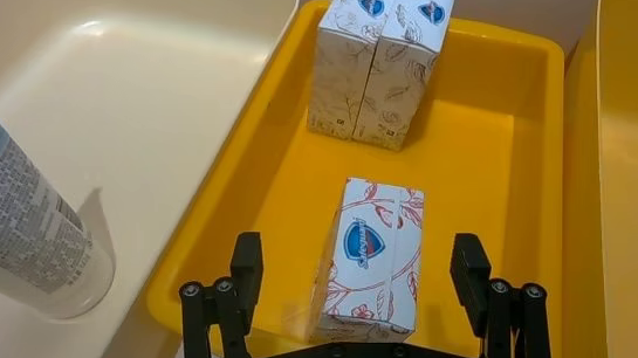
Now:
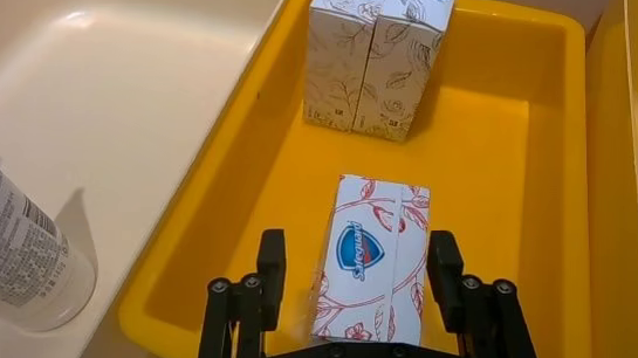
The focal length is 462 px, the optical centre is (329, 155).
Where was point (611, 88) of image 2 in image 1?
[584, 106]
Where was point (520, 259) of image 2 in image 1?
[503, 257]
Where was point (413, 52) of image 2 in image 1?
[410, 69]
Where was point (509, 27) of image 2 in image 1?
[497, 48]
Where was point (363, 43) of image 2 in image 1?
[365, 61]
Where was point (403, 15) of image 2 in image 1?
[402, 37]
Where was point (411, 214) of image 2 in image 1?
[408, 213]
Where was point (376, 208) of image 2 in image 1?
[378, 207]
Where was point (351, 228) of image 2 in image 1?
[356, 224]
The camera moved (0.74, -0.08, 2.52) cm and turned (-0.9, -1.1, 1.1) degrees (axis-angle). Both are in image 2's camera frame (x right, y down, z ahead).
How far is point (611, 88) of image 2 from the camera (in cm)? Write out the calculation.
Same point in image 1: (584, 106)
Lens distortion: small
With the camera's turn undone = (584, 106) rotated by (0.9, 1.1, -1.1) degrees = (595, 93)
Parallax in x = 595 − 611 = -16 px
Pixels from centre = 595 − 329 = 266 px
Depth = (focal length × move right − pixels from centre × move ahead) / parallax = (462 × 0.74 − 266 × 2.52) / (-16) = (341.88 − 670.32) / (-16) = -328.44 / (-16) = 20.5 cm
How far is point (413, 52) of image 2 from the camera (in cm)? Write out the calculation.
Same point in image 1: (410, 69)
Lens distortion: small
With the camera's turn undone = (410, 69) rotated by (0.9, 1.1, -1.1) degrees = (418, 60)
Parallax in y = 60 − 52 = 8 px, too small to triangulate
Depth ≈ 24.1 cm
